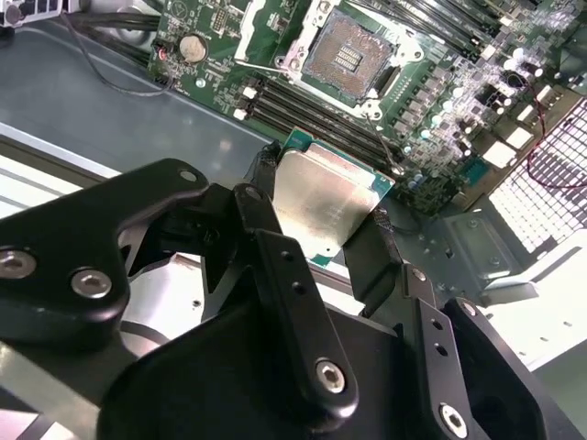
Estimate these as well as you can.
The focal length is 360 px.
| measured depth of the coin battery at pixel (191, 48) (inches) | 11.2 |
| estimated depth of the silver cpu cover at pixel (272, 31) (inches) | 11.1 |
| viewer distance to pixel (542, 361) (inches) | 21.6 |
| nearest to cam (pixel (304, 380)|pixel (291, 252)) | pixel (304, 380) |
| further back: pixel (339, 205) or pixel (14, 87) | pixel (14, 87) |
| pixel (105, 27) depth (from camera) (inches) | 11.7 |
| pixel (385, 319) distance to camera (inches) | 4.3 |
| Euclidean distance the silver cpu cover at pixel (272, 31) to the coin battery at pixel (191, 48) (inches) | 2.6 |
